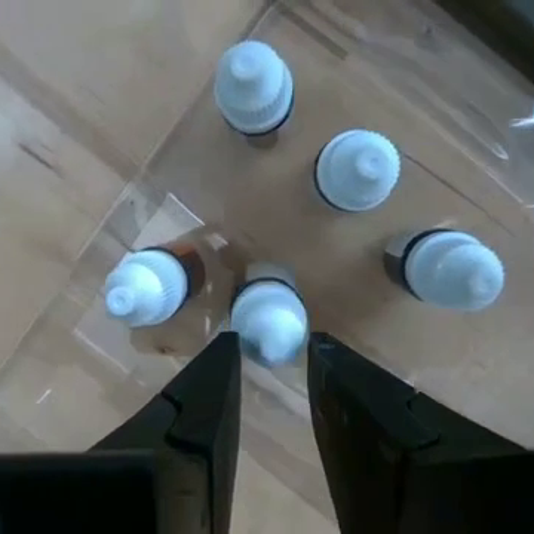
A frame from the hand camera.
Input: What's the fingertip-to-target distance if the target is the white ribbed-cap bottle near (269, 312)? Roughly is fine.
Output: 1cm.
